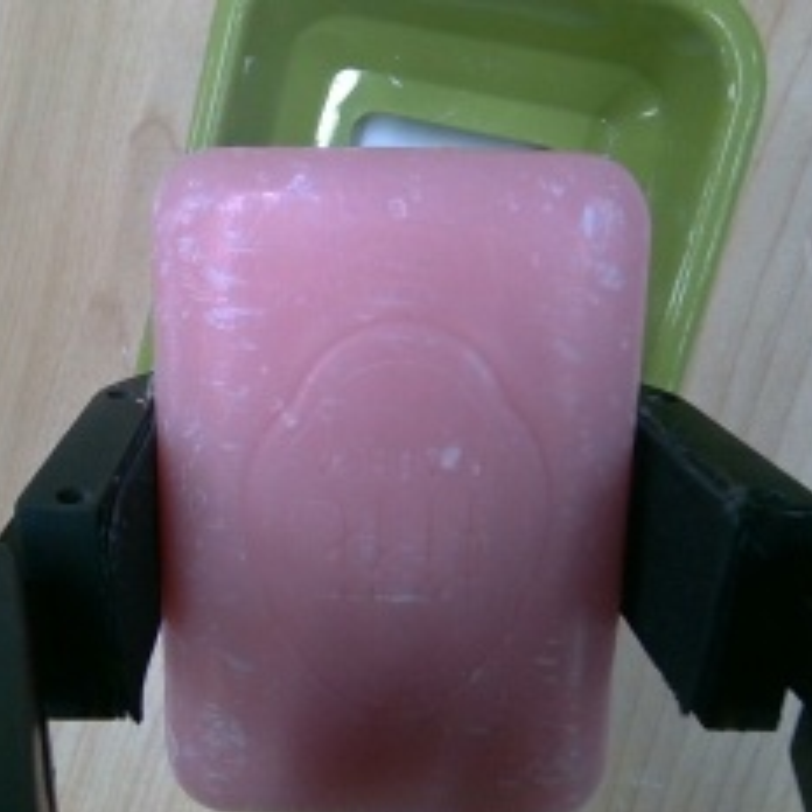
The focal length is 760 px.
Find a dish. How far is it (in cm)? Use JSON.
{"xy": [684, 103], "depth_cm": 12.7}
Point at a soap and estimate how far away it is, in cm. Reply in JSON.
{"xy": [400, 474], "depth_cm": 7.6}
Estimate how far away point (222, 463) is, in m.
0.079
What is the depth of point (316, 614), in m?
0.080
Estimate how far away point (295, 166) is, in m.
0.075
